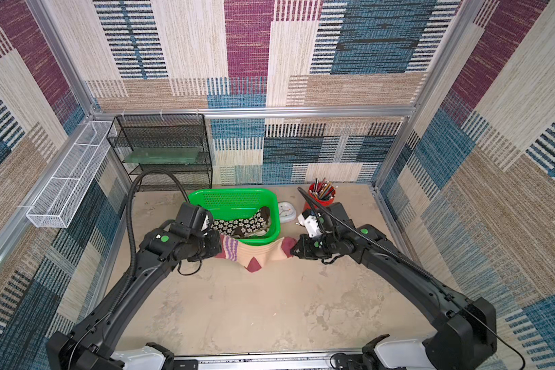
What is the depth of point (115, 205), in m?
1.133
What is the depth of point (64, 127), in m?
0.826
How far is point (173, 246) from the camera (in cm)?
50.9
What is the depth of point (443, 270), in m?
0.873
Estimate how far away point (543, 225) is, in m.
0.571
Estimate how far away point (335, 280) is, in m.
0.933
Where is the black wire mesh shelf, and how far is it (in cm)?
(161, 150), 108.5 cm
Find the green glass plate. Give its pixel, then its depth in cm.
(186, 155), 108.6 cm
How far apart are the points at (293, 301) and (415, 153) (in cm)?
73.5
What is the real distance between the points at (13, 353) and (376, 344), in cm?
89.9
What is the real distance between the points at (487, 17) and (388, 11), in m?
0.254
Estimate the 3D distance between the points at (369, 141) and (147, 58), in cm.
89.9
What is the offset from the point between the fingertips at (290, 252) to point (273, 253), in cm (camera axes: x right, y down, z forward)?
-5.3, 0.6, 1.7
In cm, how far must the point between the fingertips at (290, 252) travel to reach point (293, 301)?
19.7
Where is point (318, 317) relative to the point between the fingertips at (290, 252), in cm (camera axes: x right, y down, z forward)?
10.0, 22.2, 5.2
